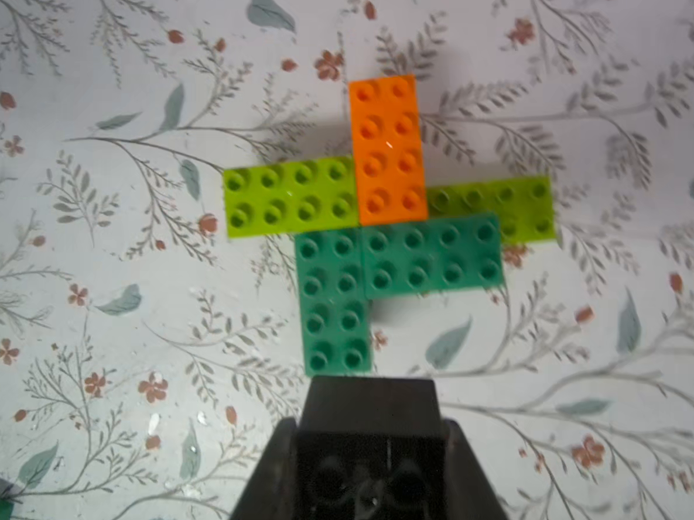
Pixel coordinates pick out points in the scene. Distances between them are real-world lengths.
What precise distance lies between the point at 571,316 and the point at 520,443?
0.234 ft

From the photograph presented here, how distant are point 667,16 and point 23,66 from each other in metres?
0.380

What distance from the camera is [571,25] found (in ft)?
0.665

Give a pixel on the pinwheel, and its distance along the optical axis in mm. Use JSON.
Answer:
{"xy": [389, 217], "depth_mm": 180}

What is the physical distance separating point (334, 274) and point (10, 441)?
231 mm

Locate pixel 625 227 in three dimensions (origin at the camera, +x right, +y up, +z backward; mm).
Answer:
(154, 17, -207)

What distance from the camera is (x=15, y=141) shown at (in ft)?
0.811

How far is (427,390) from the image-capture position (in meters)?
0.099

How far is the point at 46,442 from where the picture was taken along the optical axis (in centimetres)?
25.8

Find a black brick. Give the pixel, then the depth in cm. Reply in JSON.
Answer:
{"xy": [371, 462], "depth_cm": 8.4}

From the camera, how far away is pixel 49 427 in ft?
0.843

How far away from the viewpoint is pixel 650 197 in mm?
204

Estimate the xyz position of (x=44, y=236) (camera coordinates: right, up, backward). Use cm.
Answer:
(-18.3, 1.5, -24.9)

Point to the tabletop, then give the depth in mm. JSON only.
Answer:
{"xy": [55, 30], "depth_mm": 239}

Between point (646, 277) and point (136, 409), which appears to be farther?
point (136, 409)

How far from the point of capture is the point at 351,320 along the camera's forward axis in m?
0.188

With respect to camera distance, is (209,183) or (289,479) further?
(209,183)

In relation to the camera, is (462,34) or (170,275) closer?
(462,34)

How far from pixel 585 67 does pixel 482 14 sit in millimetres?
64

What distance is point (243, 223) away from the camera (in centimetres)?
19.1
